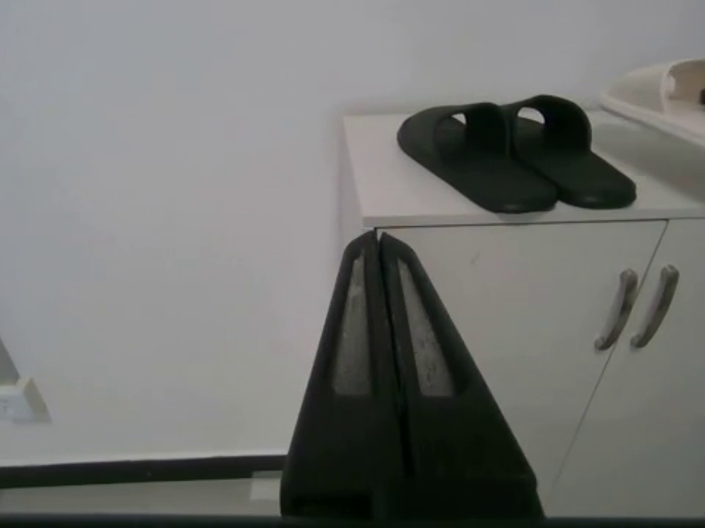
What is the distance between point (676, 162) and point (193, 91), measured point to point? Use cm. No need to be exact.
48 cm
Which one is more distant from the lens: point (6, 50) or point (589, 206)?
point (6, 50)
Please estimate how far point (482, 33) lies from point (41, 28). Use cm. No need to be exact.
46 cm
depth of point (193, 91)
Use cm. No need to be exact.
52 cm
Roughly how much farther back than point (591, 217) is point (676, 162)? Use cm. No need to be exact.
9 cm
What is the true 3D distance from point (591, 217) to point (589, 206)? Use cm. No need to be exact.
1 cm
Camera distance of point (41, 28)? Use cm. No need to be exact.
47 cm
